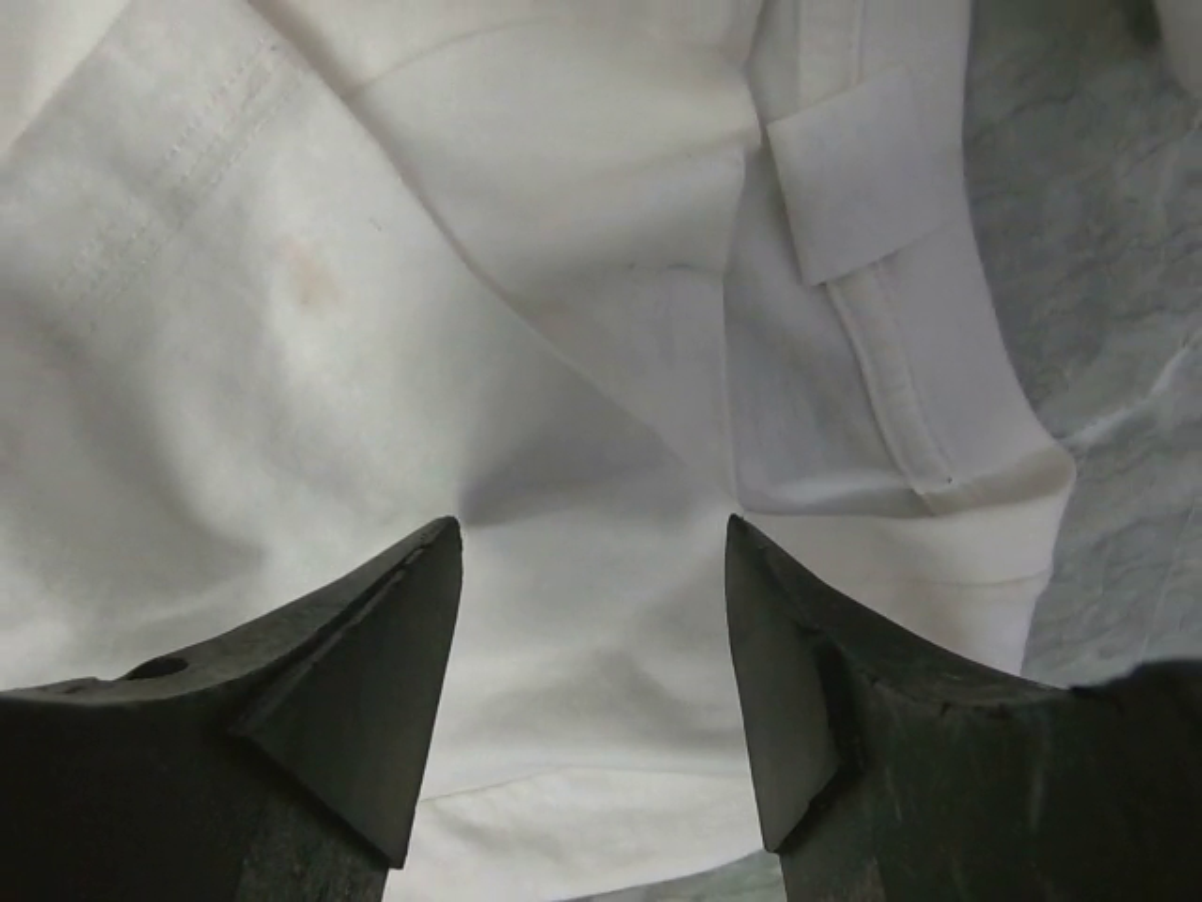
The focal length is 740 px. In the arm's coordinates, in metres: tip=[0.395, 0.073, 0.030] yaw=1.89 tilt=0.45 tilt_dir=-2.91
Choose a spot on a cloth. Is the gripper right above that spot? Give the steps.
Cloth: pixel (361, 271)
Spot straight below the gripper: (589, 512)
Offset right in the image ≈ -0.042 m
Offset up in the image ≈ 0.053 m
Image right, in the arm's axes = (cos(yaw), sin(yaw)) = (cos(1.89), sin(1.89)) = (-0.314, 0.949)
Image up, in the arm's axes = (-sin(yaw), cos(yaw)) = (-0.949, -0.314)
Move = offset right × image right + offset up × image up = -0.042 × (-0.314, 0.949) + 0.053 × (-0.949, -0.314) = (-0.037, -0.056) m
Target = tip + move = (0.395, 0.073) + (-0.037, -0.056) = (0.358, 0.017) m
Distance to move = √((-0.037)² + (-0.056)²) = 0.067 m
Lined up (within 0.02 m)? 0.067 ≥ 0.02, so no
